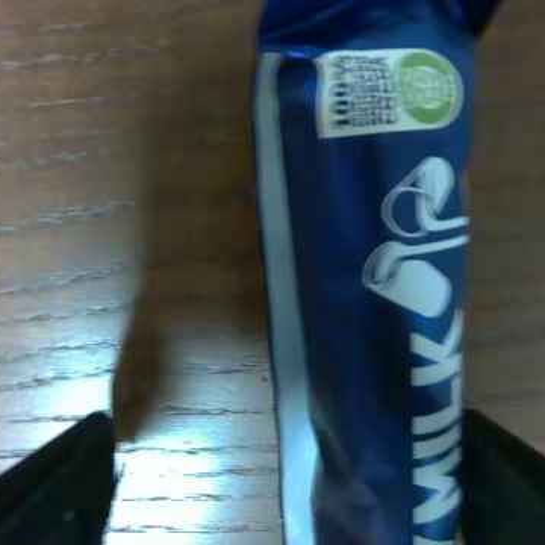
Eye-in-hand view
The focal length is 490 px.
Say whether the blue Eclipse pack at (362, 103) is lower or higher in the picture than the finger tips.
Higher.

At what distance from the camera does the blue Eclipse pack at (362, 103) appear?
6.6 cm.

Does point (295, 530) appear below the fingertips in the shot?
Yes.

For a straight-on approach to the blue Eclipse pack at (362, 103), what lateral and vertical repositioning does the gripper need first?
Right: 1.2 cm, up: 6.4 cm.

